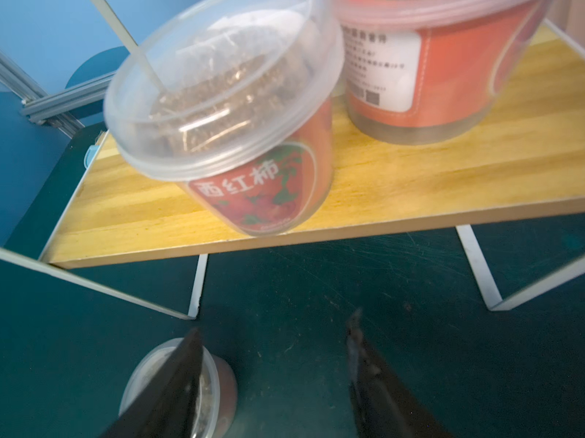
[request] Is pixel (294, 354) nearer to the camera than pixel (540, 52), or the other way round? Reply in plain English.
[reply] Pixel (540, 52) is nearer the lens.
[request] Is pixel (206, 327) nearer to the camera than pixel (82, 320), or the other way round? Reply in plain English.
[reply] Pixel (206, 327) is nearer the lens.
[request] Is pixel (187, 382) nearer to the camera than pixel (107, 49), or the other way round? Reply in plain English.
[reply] Pixel (187, 382) is nearer the lens.
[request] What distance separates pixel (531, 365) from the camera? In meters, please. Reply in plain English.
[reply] Roughly 0.204 meters.
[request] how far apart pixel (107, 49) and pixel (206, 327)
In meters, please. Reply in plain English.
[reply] approx 0.542 meters
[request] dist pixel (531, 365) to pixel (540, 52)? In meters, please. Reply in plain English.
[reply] That's roughly 0.199 meters.
